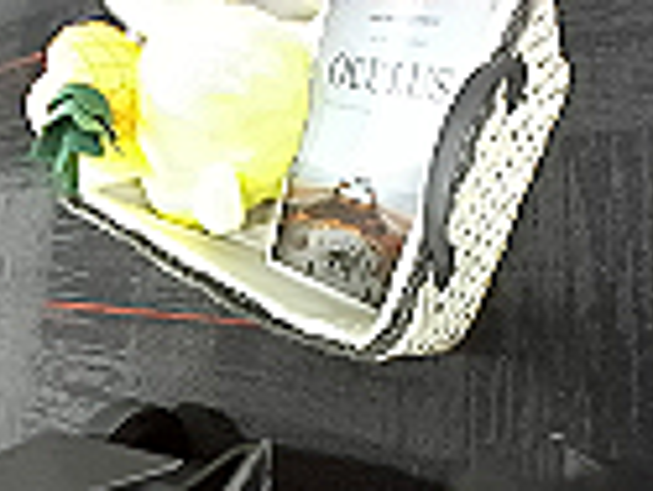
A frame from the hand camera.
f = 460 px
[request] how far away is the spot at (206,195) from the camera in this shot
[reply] 39.9 cm
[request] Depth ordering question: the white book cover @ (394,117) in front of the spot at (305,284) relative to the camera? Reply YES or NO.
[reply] YES
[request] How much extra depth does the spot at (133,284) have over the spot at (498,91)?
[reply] 37.9 cm
